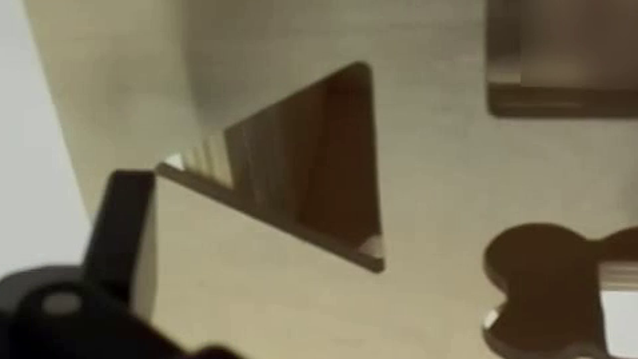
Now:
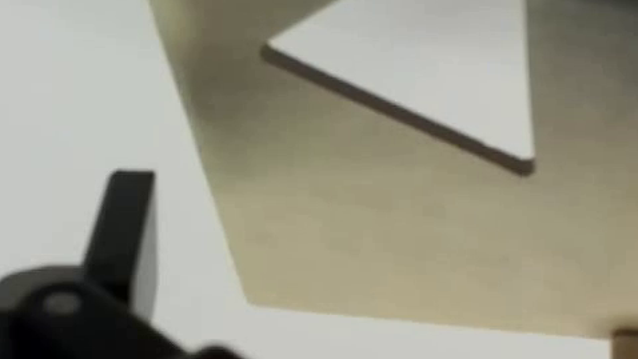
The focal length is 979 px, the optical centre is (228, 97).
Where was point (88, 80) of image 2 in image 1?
out of view
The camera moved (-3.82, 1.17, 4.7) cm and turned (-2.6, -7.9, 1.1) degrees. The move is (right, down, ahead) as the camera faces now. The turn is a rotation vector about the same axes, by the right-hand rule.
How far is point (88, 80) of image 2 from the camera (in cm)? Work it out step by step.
In image 1: out of view, so can't triangulate
Depth by eye: about 35.6 cm
